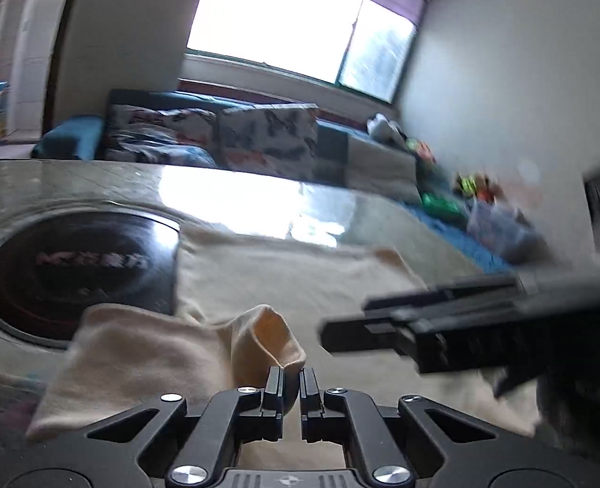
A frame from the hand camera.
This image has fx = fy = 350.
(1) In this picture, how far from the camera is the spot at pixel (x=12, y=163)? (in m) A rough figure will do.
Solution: around 0.45 m
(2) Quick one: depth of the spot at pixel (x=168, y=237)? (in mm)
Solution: around 364 mm
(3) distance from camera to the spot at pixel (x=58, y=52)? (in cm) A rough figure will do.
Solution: around 146 cm
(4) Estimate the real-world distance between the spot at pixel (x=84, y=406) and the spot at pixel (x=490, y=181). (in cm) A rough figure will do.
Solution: around 259 cm
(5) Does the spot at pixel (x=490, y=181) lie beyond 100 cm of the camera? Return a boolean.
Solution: true
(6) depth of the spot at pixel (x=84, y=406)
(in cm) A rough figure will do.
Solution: around 13 cm
